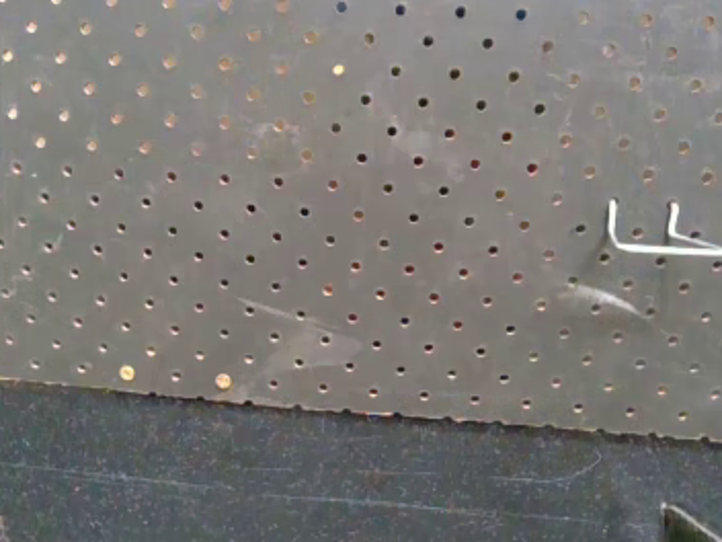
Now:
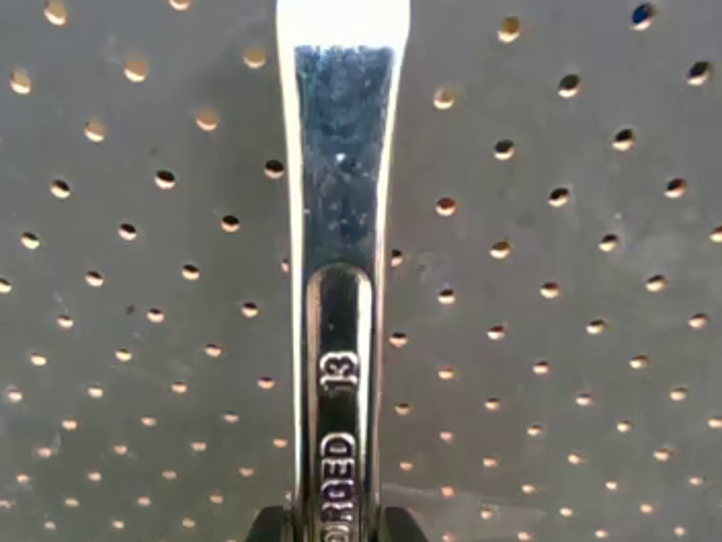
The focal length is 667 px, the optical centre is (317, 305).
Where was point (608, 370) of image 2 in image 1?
[396, 223]
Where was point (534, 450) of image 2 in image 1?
[355, 285]
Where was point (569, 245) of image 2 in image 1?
[370, 130]
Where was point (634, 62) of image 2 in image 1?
[396, 30]
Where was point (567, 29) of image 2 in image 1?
[365, 10]
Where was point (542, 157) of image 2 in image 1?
[356, 75]
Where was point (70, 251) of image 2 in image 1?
[107, 98]
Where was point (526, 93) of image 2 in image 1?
[347, 39]
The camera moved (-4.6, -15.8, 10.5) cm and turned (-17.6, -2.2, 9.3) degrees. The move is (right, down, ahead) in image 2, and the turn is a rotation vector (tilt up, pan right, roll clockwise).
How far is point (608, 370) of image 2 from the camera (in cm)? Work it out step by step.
Match in image 1: (396, 223)
Lens distortion: small
Corrected for the turn = (396, 223) rotated by (17.6, 2.2, -9.3) degrees = (397, -16)
Disparity in y = -16 - 370 = -386 px
Pixels from centre = -16 - 305 = -321 px
Depth = (focal length * move down - pixels from centre * move ahead) / disparity = (667 * (-15.8) - (-321) * 10.5) / (-386) = (-10538.6 - (-3370.5)) / (-386) = -7168.1 / (-386) = 18.6 cm
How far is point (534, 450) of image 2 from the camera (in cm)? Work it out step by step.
Match in image 1: (355, 285)
Lens distortion: small
Corrected for the turn = (355, 285) rotated by (17.6, 2.2, -9.3) degrees = (363, 63)
Disparity in y = 63 - 450 = -387 px
Pixels from centre = 63 - 305 = -242 px
Depth = (focal length * move down - pixels from centre * move ahead) / disparity = (667 * (-15.8) - (-242) * 10.5) / (-387) = (-10538.6 - (-2541)) / (-387) = -7997.6 / (-387) = 20.7 cm
